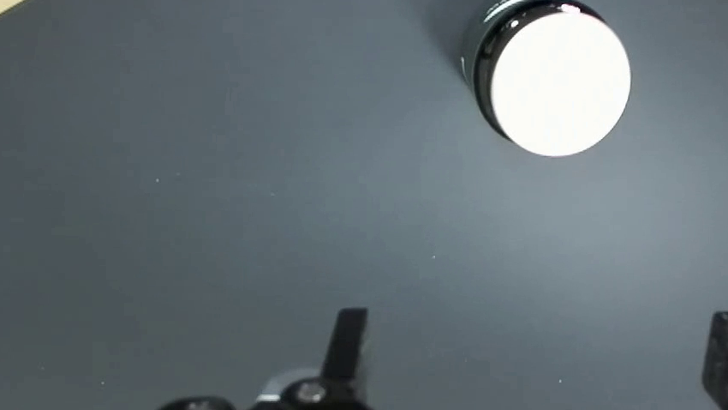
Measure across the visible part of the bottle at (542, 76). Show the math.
Real size ≈ 5.8 cm
Opposite edges: (492, 127), (601, 17)
Size in the image = √((601 − 492)² + (127 − 17)²) = 155 px
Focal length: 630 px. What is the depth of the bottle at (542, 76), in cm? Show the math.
Distance = focal length × real size / size in the image = 630 × 5.8 / 155 = 23.6 cm
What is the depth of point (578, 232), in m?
0.399
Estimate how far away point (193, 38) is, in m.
0.347
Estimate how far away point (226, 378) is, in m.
0.441
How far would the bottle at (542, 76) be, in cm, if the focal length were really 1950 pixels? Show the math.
Distance = focal length × real size / size in the image = 1950 × 5.8 / 155 = 73.0 cm
